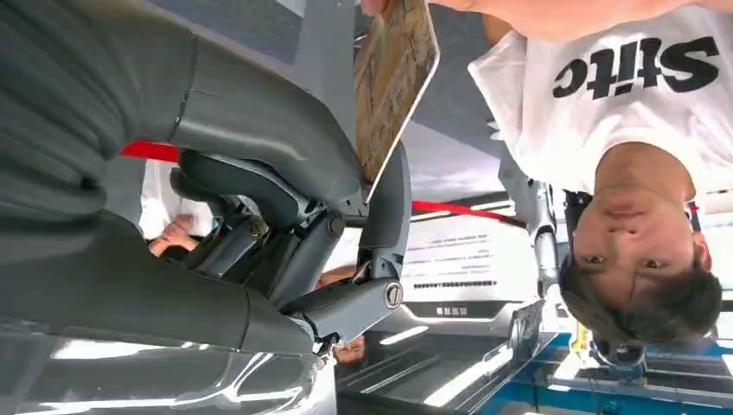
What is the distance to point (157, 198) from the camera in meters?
1.865

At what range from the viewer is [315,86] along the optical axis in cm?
138.1

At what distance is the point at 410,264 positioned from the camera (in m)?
8.141

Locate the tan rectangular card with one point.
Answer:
[394, 78]
